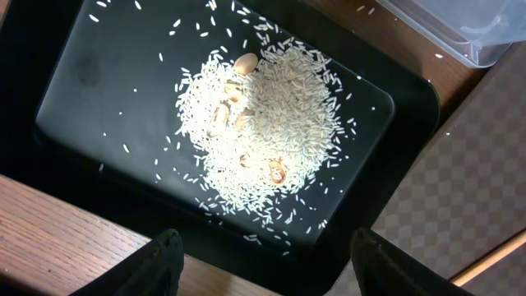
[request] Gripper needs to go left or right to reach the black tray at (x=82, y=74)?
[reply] left
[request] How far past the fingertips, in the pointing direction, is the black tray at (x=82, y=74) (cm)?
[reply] 13.0
